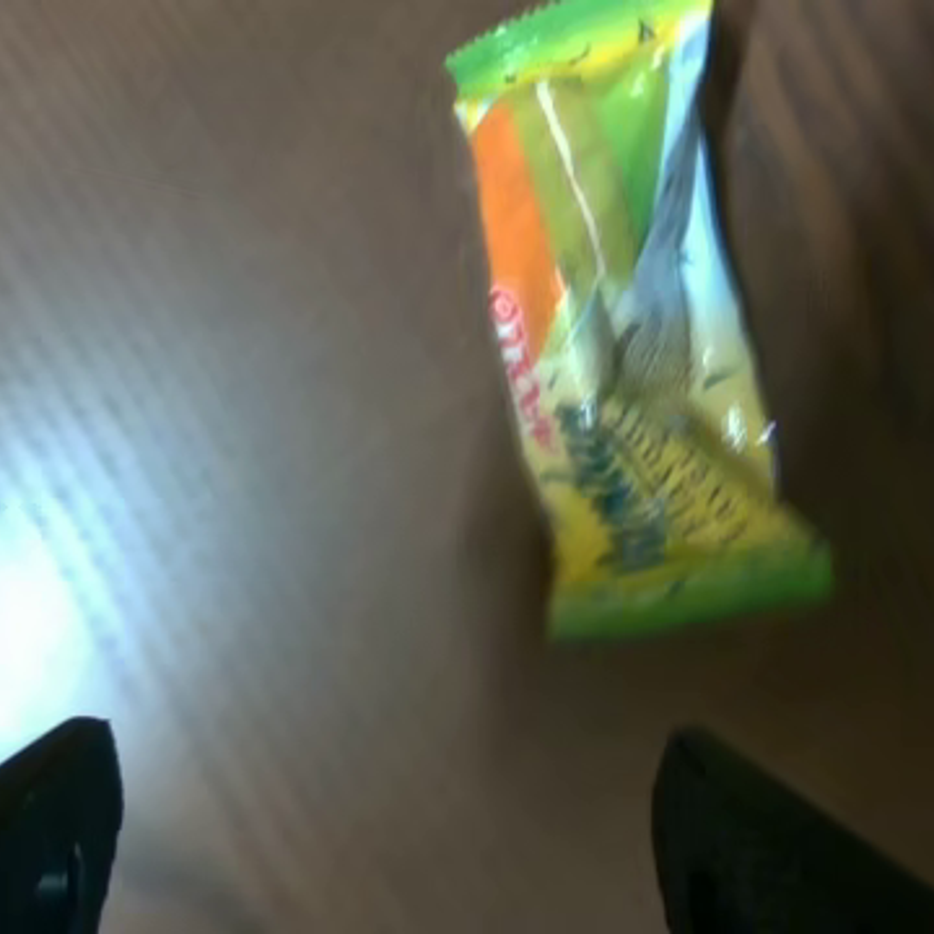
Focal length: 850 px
### Is the green packet positioned to the left or right of the gripper in this frame?
right

### Measure how far the green packet sits above or below the gripper's centerline in the wrist view.
up 2.3 centimeters

